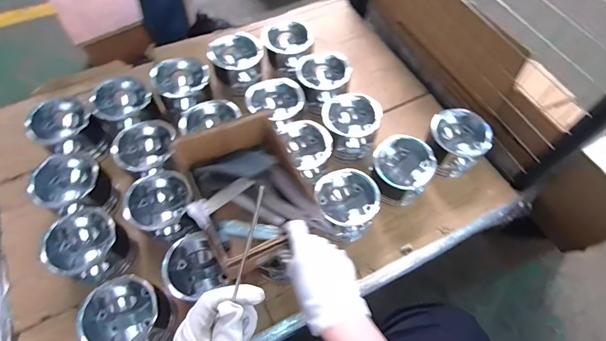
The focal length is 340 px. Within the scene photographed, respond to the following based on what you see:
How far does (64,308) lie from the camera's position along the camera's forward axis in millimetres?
608

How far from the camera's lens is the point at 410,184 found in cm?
61.6

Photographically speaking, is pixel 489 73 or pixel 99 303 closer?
pixel 99 303

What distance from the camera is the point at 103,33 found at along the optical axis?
1.096 m

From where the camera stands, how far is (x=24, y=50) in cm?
133.9

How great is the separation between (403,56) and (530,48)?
38.0 cm

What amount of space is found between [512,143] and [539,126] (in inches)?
3.21

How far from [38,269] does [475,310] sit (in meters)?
0.987

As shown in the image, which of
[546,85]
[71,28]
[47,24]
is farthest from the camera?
[47,24]

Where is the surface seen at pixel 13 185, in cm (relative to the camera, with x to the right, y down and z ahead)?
(-59.7, 3.4, 73.8)

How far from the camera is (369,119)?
2.408 feet

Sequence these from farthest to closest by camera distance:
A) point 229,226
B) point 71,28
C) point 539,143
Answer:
point 71,28 > point 539,143 > point 229,226

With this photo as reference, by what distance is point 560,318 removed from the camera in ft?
2.711

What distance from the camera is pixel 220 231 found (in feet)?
1.636

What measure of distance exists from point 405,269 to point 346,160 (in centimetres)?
26.4

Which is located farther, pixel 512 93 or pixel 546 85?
pixel 512 93

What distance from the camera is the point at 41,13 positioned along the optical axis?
136.2 centimetres

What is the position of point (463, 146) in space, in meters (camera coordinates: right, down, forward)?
(0.315, -0.045, 0.654)

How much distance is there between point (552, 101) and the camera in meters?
0.572

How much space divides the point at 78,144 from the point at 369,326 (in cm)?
65.7

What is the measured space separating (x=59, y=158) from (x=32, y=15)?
1056mm

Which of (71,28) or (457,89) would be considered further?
(71,28)

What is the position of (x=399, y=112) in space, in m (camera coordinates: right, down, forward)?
(0.227, -0.133, 0.797)
